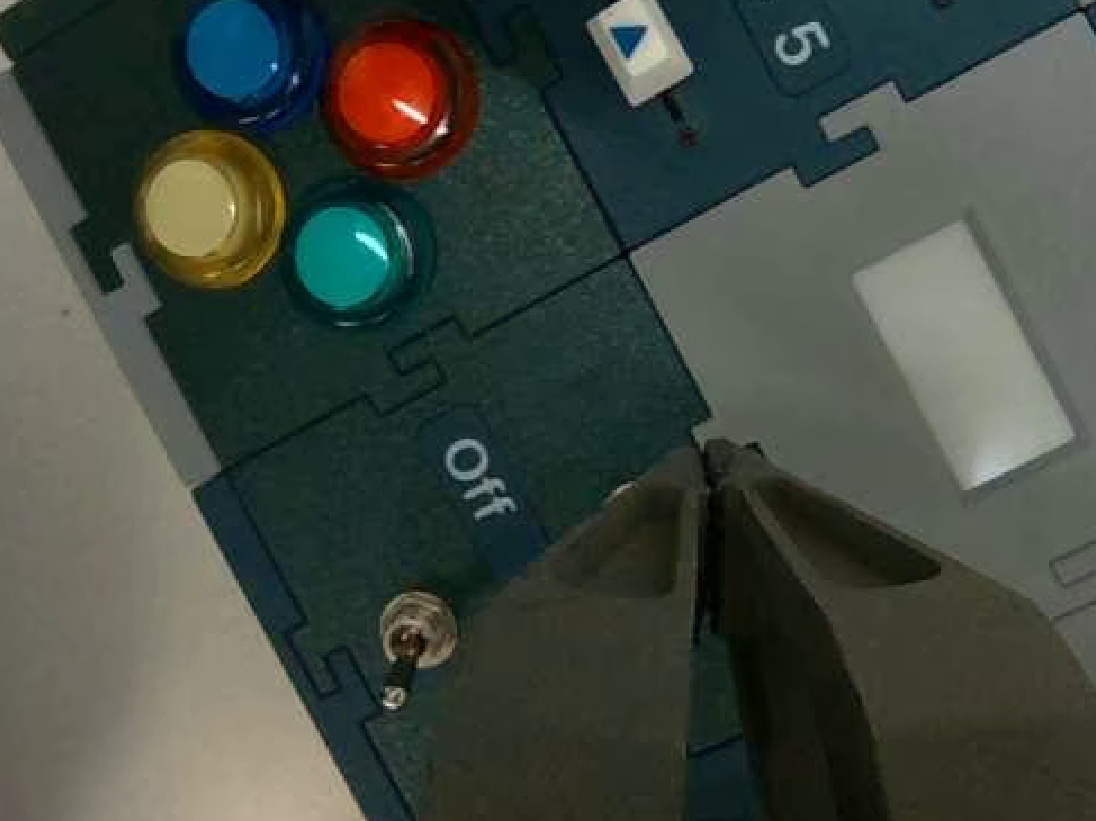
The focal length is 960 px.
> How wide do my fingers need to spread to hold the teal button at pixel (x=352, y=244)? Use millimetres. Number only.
22
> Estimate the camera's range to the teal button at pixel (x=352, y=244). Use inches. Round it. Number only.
8
